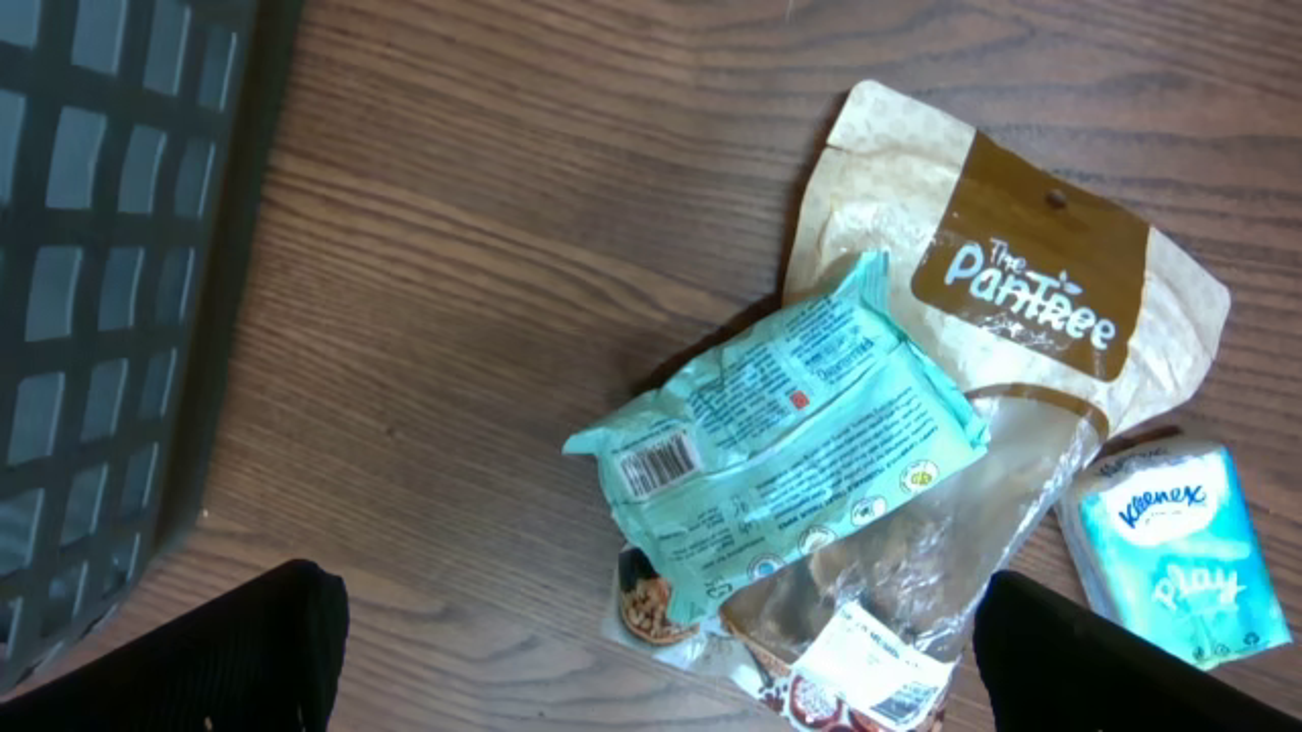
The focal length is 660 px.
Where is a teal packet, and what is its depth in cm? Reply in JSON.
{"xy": [810, 423], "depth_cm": 21.4}
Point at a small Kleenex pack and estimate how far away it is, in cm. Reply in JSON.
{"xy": [1154, 507], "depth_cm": 22.1}
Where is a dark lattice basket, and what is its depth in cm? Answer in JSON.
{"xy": [143, 80], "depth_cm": 18.4}
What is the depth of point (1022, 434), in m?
0.212
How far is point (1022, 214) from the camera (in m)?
0.212
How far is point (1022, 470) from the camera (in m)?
0.211
